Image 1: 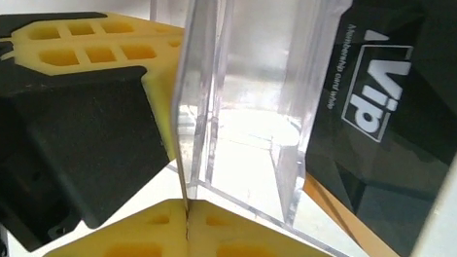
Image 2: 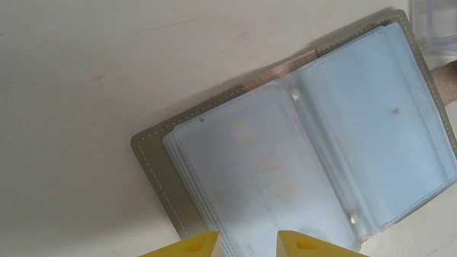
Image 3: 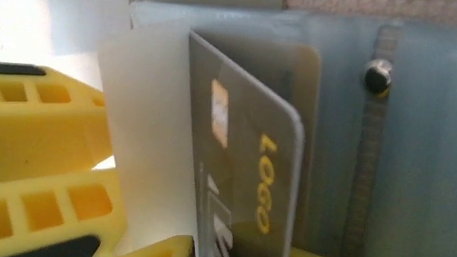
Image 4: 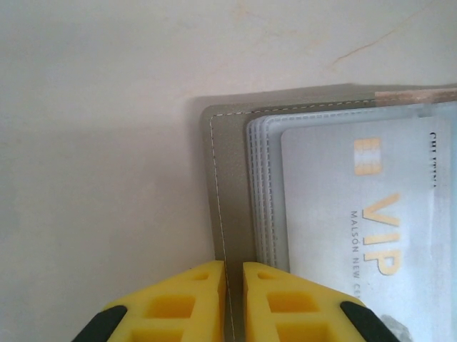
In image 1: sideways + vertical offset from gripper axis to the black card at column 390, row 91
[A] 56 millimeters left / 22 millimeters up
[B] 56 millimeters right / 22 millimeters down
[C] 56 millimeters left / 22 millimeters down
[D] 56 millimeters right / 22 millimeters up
[D]

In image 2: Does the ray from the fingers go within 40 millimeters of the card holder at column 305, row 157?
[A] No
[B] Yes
[B]

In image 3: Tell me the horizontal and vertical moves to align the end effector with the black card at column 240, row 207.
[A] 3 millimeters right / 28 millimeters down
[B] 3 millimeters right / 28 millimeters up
[B]

